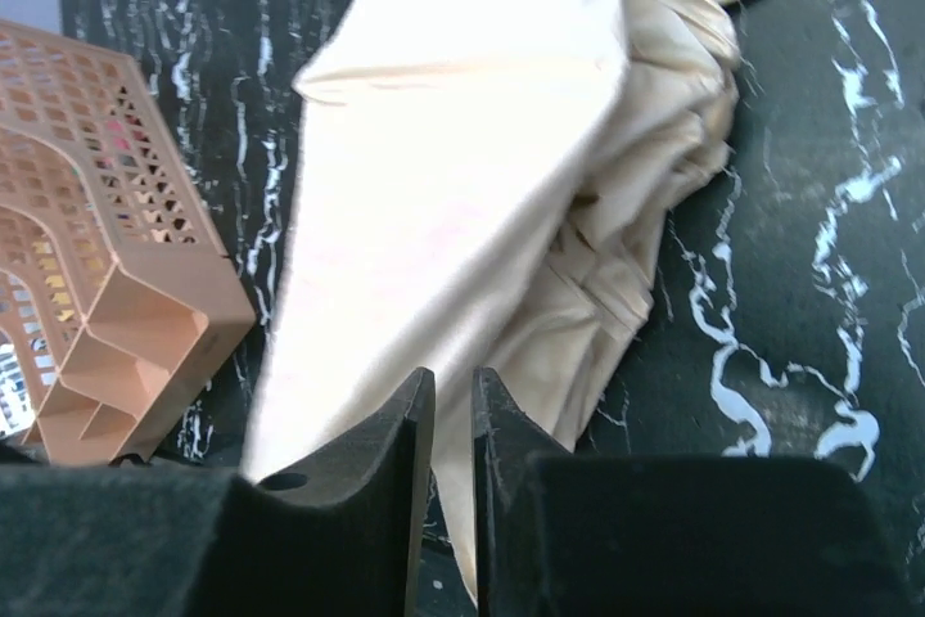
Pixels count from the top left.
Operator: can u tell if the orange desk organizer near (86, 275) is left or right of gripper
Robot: left
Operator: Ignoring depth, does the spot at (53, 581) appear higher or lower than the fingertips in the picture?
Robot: lower
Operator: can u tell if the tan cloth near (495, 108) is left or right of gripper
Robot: right
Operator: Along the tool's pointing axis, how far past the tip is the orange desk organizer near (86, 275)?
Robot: around 242 mm
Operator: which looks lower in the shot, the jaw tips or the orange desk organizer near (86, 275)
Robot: the jaw tips
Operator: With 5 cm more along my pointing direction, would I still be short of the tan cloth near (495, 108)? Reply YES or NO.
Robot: YES
